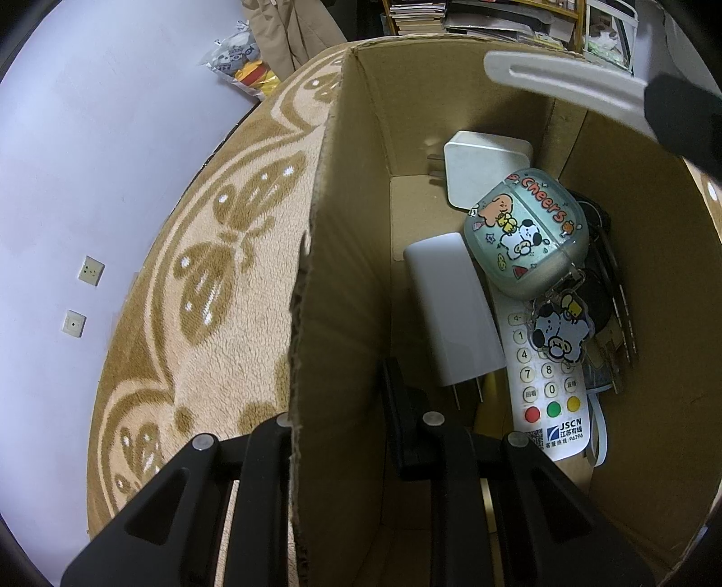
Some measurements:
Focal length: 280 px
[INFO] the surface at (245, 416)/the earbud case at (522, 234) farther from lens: The surface at (245, 416)
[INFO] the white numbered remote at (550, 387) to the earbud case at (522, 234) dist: 3 inches
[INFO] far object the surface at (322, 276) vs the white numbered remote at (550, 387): The white numbered remote at (550, 387)
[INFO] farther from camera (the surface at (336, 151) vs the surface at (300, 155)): The surface at (300, 155)
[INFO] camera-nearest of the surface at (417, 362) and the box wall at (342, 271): The box wall at (342, 271)
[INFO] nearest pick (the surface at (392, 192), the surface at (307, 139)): The surface at (392, 192)
